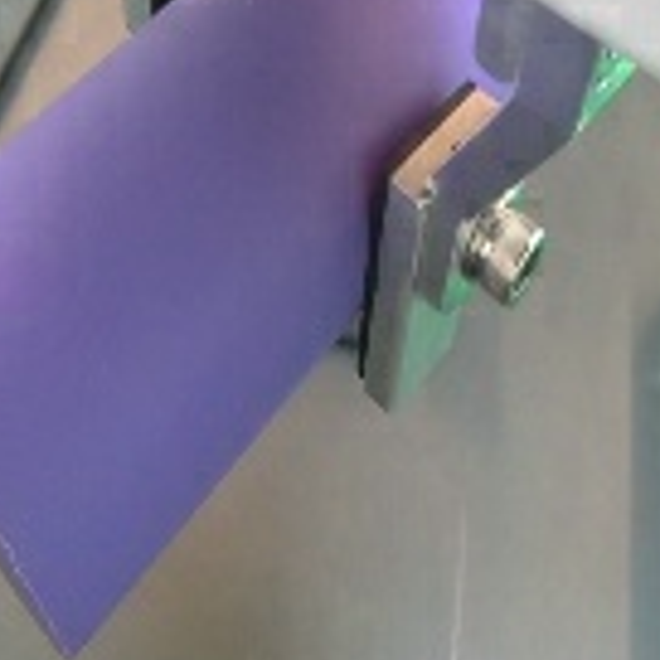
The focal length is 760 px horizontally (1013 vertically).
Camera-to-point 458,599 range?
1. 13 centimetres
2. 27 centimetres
2
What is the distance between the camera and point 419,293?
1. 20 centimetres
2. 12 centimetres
2
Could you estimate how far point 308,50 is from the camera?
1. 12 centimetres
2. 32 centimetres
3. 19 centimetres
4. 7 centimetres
1
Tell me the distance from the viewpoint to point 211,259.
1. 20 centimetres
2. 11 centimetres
2
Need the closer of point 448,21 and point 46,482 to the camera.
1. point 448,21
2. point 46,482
2
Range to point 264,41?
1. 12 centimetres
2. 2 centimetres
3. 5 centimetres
1
